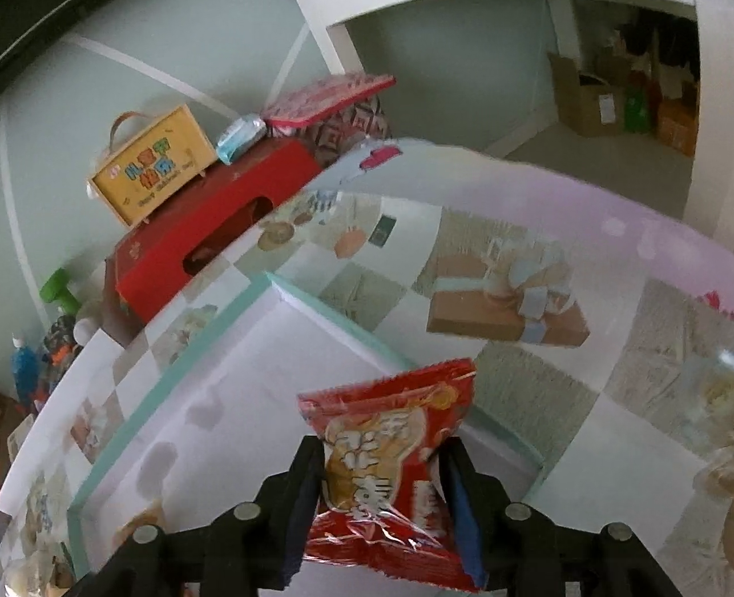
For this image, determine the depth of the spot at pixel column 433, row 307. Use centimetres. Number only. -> 20.9
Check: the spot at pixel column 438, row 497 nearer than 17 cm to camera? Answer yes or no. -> yes
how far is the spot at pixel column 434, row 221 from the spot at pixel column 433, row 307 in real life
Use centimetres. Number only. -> 5.9
